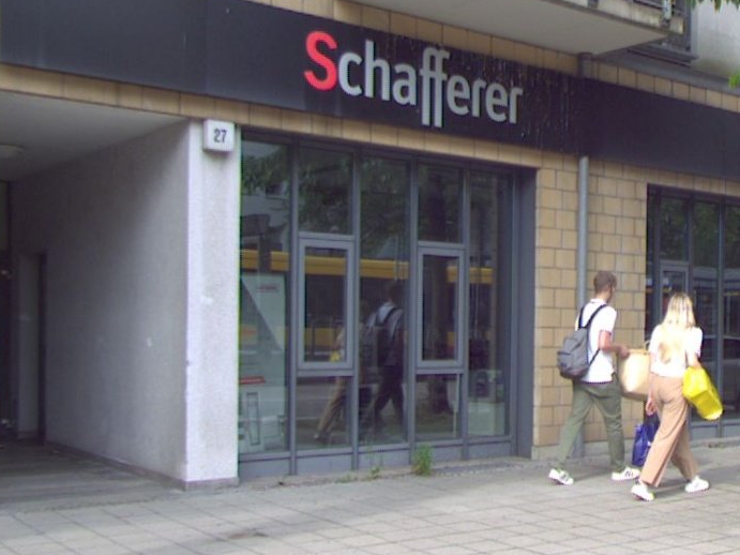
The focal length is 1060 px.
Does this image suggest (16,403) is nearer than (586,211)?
No

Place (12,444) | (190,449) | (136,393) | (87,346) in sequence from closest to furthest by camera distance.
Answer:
(190,449)
(136,393)
(87,346)
(12,444)

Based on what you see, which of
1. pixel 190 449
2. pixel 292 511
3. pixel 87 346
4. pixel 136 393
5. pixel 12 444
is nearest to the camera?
pixel 292 511

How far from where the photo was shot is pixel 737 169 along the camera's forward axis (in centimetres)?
1255

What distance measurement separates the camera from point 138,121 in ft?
31.0

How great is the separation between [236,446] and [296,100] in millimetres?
3436

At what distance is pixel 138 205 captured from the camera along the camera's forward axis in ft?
32.9

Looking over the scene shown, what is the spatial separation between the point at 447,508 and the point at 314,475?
191cm

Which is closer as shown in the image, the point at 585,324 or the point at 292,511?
the point at 292,511

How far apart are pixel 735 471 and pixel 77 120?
22.1 feet

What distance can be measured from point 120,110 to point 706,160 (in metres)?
6.74

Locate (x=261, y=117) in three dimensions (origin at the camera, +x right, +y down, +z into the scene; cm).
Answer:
(-87, -130, 935)

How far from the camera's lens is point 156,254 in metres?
9.62

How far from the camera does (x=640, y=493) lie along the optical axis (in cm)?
853

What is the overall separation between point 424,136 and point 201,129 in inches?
85.7

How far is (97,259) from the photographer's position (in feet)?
35.7

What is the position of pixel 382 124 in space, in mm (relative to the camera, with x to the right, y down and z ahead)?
(146, -1349, 9975)

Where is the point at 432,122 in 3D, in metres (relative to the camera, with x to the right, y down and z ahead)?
(0.61, -1.39, 10.07)

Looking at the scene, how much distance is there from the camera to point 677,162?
1190 centimetres

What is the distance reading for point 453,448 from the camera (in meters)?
10.8

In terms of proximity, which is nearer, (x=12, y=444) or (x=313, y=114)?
(x=313, y=114)

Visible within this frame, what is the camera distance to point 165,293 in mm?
9466

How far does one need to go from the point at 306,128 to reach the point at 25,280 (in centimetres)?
526
